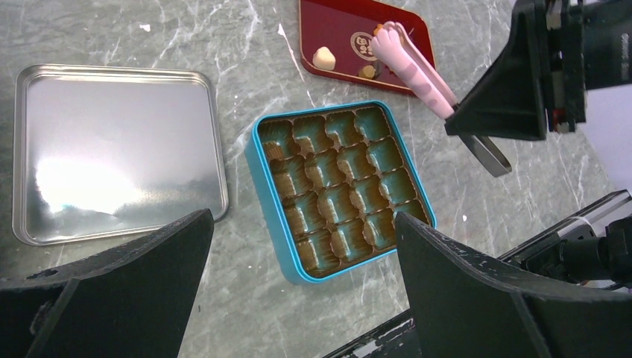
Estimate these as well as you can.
Prompt: What's the fingertip-to-target distance if the target is the silver lid? Answer in a sentence.
Response: Right now, the silver lid is 11.0 inches from the gripper tips.

